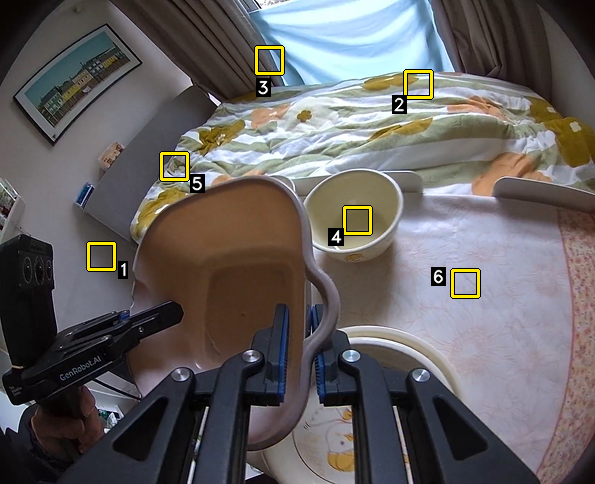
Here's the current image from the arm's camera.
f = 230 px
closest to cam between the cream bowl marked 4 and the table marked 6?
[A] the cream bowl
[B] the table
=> B
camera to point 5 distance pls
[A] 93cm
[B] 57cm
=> A
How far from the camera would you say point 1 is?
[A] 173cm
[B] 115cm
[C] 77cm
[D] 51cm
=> C
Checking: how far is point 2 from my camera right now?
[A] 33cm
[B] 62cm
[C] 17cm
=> B
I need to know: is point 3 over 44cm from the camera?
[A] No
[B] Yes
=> B
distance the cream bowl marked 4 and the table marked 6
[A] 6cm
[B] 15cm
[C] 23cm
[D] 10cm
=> B
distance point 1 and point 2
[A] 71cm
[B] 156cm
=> B
